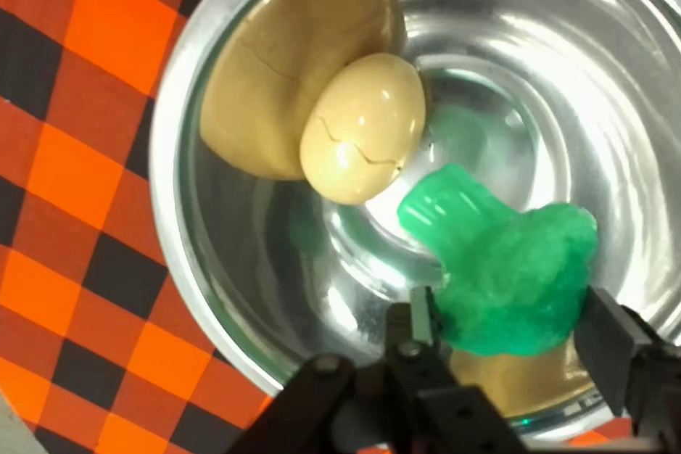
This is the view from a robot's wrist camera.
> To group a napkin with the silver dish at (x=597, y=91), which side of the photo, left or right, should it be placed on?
right
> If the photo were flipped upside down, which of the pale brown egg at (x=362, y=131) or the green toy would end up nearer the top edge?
the green toy
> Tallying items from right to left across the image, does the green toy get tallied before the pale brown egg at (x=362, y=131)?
yes
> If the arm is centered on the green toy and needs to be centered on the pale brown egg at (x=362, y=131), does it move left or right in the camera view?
left
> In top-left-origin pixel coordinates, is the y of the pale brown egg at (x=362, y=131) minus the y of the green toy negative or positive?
negative
